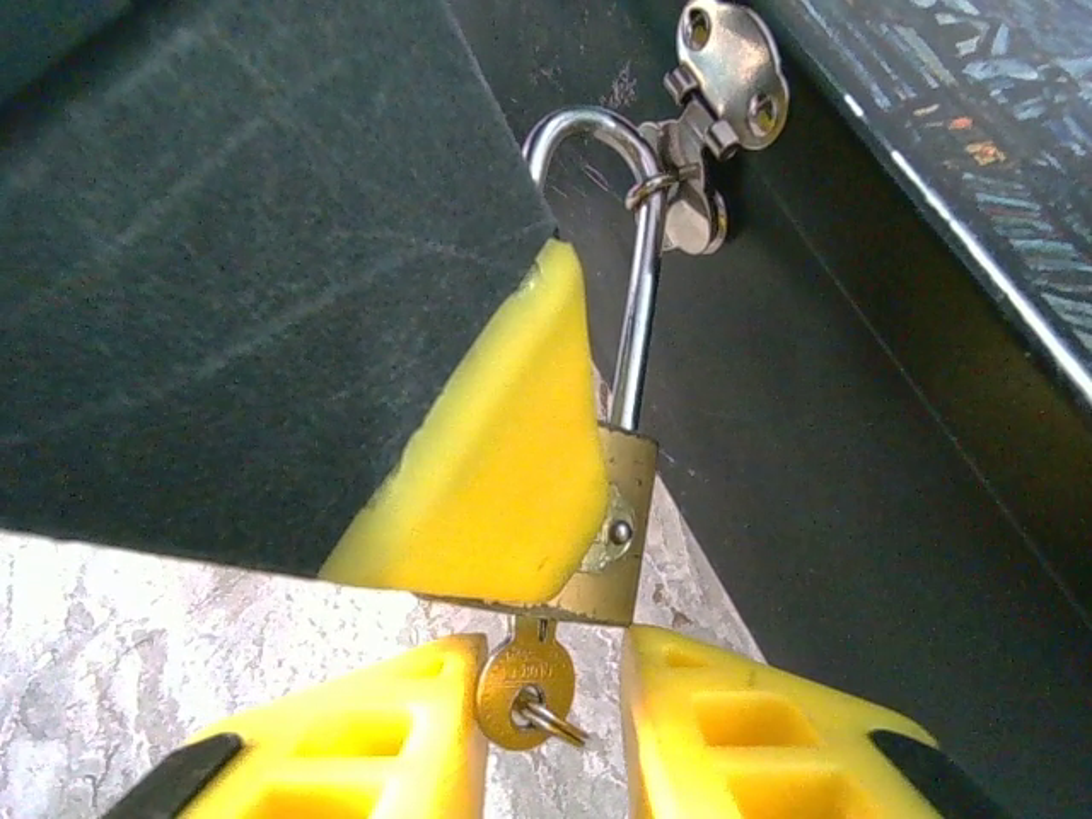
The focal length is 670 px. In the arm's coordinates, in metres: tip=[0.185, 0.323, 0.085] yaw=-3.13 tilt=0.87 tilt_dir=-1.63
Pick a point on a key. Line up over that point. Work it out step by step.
Key: at (524, 691)
Going straight down, the gripper lands at: (555, 662)
Gap right in the picture ≈ -0.005 m
Gap up in the picture ≈ -0.004 m
Picture right, in the arm's axes = (cos(yaw), sin(yaw)) = (cos(-3.13), sin(-3.13)) = (-1.000, -0.012)
Picture up, in the arm's axes = (-sin(yaw), cos(yaw)) = (0.012, -1.000)
Move = gap right · picture right + gap up · picture up = -0.005 · (-1.000, -0.012) + (-0.004) · (0.012, -1.000) = (0.005, 0.004) m
Target = tip + move = (0.185, 0.323) + (0.005, 0.004) = (0.190, 0.327) m
Distance to move = √(0.005² + 0.004²) = 0.006 m
Lined up before the move (within 0.02 m)? 0.006 < 0.02, so yes
